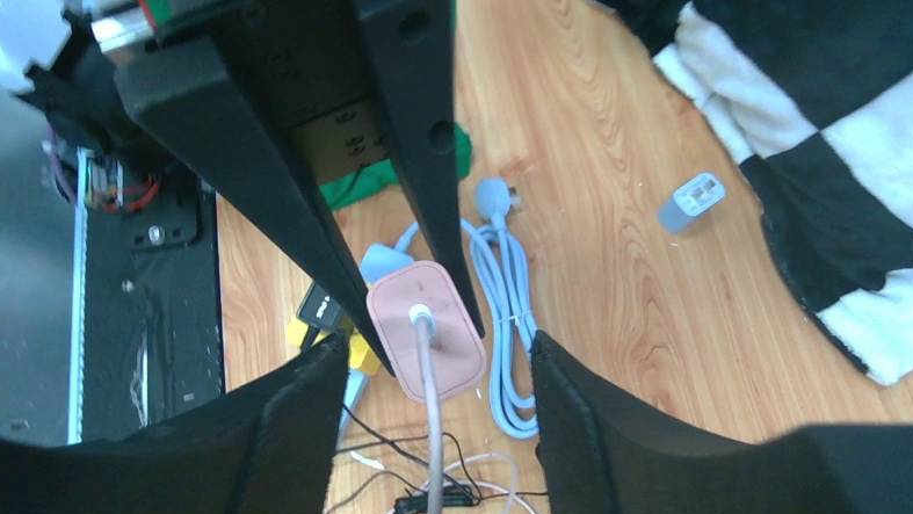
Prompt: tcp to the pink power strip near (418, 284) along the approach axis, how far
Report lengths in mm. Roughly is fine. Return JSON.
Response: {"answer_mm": 16}

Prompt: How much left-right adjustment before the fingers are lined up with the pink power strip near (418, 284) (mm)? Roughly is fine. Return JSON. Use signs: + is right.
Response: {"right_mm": -7}

